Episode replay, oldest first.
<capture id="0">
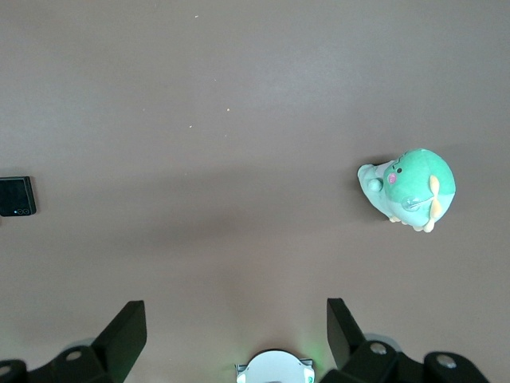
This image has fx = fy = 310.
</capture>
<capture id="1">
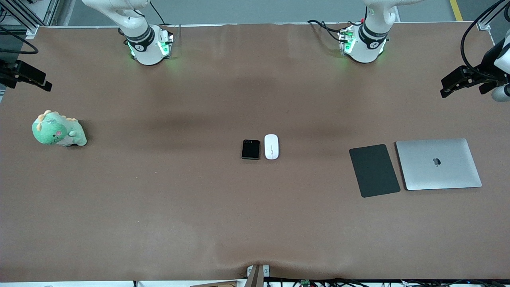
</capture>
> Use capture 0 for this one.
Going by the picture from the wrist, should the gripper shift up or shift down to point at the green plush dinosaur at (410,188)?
up
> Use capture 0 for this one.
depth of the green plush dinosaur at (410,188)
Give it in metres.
0.470 m
